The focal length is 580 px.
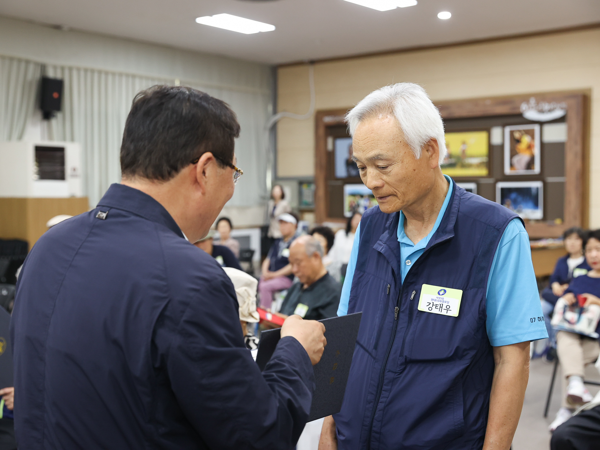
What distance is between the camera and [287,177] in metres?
11.5

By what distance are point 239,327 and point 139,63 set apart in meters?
9.63

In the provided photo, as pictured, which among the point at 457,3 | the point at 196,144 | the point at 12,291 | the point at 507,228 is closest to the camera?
the point at 196,144

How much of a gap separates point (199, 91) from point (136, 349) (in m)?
0.50

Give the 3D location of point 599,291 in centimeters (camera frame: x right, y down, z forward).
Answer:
(220, 49, 434)

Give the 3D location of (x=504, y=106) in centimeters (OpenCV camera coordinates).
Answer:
(313, -182, 900)

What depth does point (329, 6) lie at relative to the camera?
297 inches

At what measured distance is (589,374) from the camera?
17.7 ft

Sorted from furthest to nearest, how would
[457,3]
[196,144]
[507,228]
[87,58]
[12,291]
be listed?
[87,58], [457,3], [12,291], [507,228], [196,144]

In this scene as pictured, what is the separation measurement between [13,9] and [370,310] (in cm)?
804

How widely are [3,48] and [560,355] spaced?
26.1 ft

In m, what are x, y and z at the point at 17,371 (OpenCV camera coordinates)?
(-0.50, 0.26, 1.02)

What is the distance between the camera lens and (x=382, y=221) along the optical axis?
1663 mm

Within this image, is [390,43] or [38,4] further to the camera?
[390,43]

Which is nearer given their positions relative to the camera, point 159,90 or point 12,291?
point 159,90

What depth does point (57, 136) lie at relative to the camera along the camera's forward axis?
8768 mm

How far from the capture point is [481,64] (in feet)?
30.5

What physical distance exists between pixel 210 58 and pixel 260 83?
1212 mm

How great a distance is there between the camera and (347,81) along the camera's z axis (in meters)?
10.6

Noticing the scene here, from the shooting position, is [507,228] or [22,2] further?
[22,2]

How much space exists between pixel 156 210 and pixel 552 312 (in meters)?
5.34

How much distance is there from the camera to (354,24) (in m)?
8.45

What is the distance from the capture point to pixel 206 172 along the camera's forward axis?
1.03m
